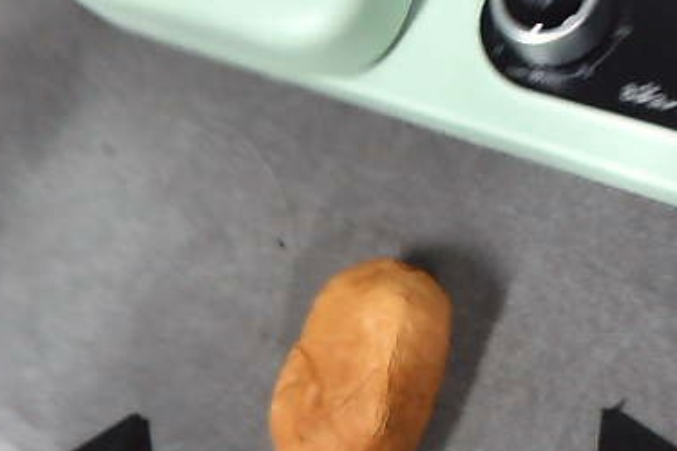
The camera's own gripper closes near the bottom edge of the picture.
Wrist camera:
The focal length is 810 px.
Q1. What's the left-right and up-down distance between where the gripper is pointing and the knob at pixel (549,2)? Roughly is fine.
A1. 5 cm right, 5 cm up.

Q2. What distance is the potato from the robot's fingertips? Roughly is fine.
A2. 15 cm.

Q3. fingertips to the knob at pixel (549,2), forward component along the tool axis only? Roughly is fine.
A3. 15 cm.

